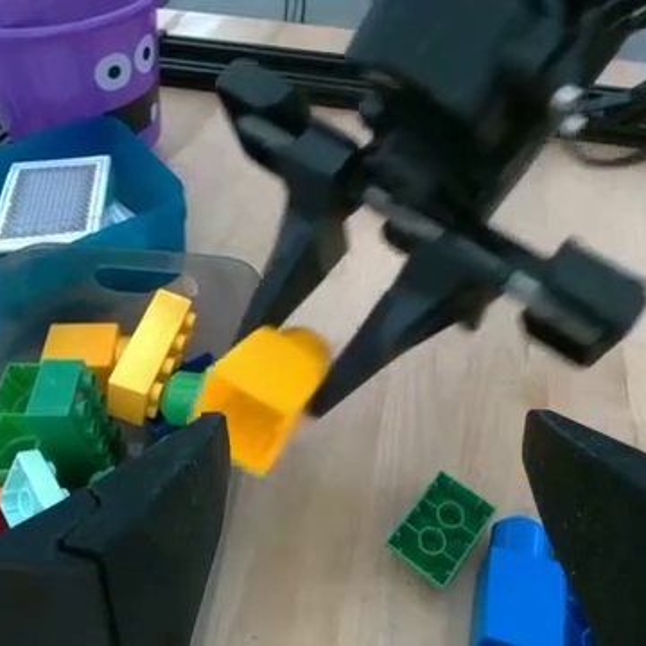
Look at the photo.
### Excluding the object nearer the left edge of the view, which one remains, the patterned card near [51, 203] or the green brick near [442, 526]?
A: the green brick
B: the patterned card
A

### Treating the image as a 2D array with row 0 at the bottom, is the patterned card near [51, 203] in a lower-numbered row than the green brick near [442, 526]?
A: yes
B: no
B

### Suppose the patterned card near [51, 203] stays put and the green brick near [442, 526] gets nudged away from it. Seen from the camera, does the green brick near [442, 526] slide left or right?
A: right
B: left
A

